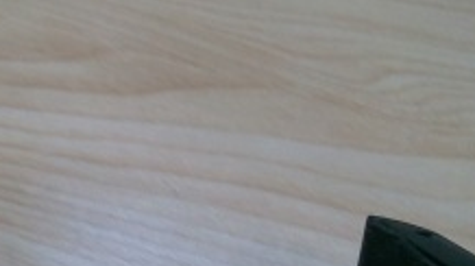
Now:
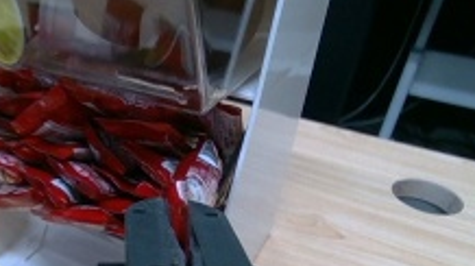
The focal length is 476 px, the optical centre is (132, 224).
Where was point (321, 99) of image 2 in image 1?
out of view
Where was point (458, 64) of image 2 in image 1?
out of view
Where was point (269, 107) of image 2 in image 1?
out of view
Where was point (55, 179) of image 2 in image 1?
out of view
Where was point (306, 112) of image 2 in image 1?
out of view
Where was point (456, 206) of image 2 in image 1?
out of view
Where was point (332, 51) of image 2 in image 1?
out of view
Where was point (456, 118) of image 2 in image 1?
out of view
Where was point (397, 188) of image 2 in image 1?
out of view
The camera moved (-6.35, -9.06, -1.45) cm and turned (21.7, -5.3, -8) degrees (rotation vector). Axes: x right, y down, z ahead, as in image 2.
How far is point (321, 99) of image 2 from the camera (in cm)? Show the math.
Same point in image 1: out of view, so can't triangulate
Depth by eye ≈ 152.3 cm
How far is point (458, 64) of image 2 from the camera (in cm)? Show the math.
Same point in image 1: out of view, so can't triangulate
Depth by eye ≈ 154.1 cm
